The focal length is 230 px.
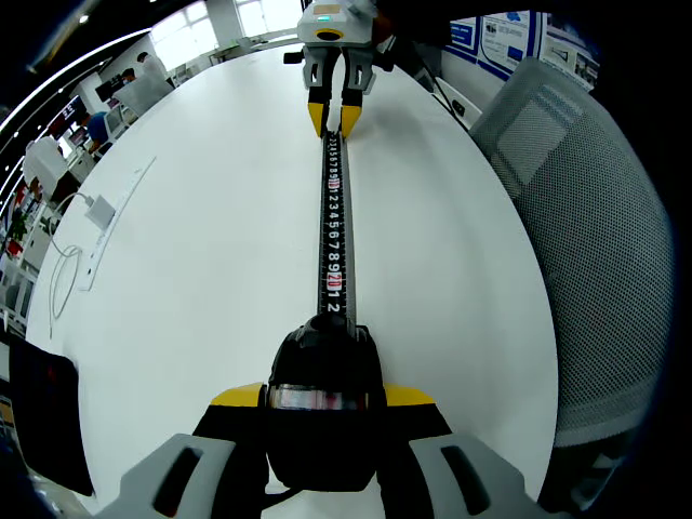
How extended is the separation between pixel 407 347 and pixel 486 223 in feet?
0.492

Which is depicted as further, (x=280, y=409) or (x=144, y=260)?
(x=144, y=260)

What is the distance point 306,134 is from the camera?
0.272m

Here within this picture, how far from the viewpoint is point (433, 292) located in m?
0.166

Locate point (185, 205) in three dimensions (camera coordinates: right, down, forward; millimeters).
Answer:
(-183, -85, 235)

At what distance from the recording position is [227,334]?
0.164 metres

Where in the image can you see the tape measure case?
(324, 361)

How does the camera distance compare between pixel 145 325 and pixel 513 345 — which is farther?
pixel 145 325

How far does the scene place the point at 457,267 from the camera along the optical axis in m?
0.173

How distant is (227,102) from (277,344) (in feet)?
1.877

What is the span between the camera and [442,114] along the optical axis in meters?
0.294

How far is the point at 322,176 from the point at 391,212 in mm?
82

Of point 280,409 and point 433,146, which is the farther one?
point 433,146

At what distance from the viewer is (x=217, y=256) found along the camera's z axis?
196mm

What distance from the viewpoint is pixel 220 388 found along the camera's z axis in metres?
0.146

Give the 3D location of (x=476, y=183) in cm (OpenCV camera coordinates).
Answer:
(16.7, -10.6, 21.5)

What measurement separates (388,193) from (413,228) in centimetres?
4.7

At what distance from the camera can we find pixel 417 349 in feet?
0.490
